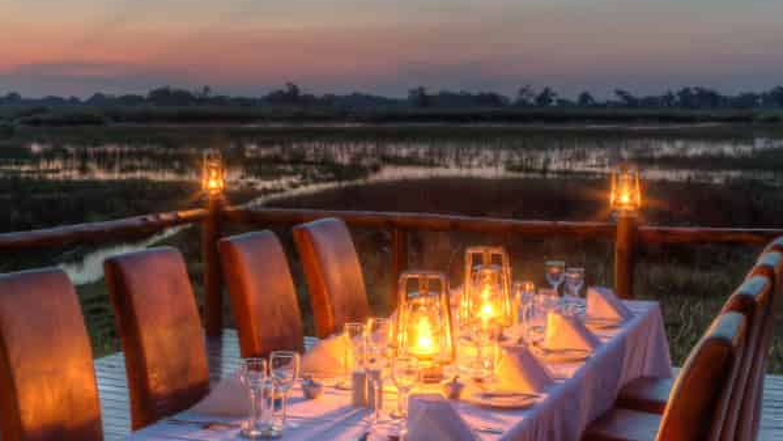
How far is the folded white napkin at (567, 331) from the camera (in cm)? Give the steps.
Endpoints: (542, 342), (601, 342)
True size ~ 19.6 cm
Size in the image = 601 - 542 = 59 px
Focal length ~ 1080 px
Distance from the camera = focal length * true size / size in the image = 1080 * 19.6 / 59 = 358.8 cm
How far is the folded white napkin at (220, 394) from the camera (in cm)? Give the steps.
Endpoints: (181, 418), (237, 371)
True size ~ 18.3 cm
Size in the image = sqrt((237 - 181)**2 + (418 - 371)**2) = 73 px
Distance from the camera = focal length * true size / size in the image = 1080 * 18.3 / 73 = 270.7 cm
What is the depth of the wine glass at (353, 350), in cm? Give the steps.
Endpoints: (353, 321), (357, 372)
True size ~ 14.0 cm
Size in the image = sqrt((357 - 353)**2 + (372 - 321)**2) = 51 px
Distance from the camera = focal length * true size / size in the image = 1080 * 14.0 / 51 = 296.5 cm
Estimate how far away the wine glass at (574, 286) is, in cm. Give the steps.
Endpoints: (576, 265), (576, 311)
True size ~ 18.4 cm
Size in the image = 311 - 265 = 46 px
Distance from the camera = focal length * true size / size in the image = 1080 * 18.4 / 46 = 432.0 cm
